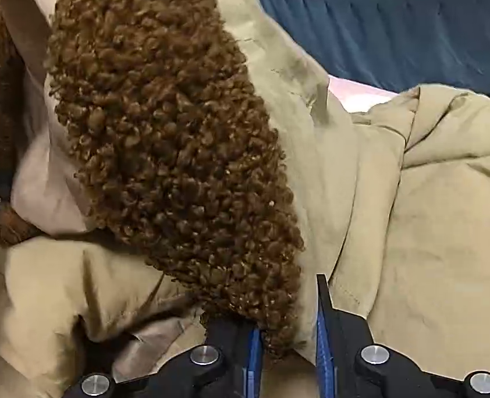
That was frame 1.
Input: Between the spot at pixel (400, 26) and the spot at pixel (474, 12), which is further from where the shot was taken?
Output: the spot at pixel (400, 26)
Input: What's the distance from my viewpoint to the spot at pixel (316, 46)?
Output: 108.4 centimetres
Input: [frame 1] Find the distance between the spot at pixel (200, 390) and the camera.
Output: 7.3 centimetres
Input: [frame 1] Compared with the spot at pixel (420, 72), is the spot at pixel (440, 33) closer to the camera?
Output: yep
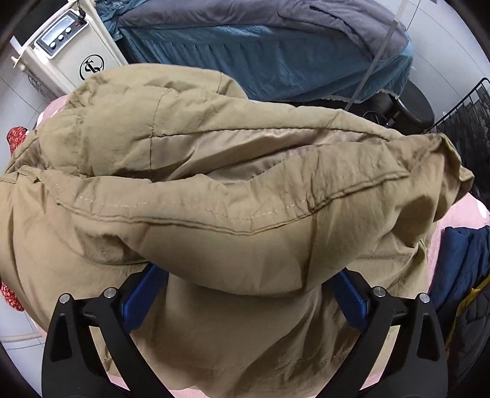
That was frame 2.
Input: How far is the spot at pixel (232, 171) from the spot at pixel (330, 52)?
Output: 60.3 centimetres
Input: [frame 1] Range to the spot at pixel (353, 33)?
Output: 89.2 centimetres
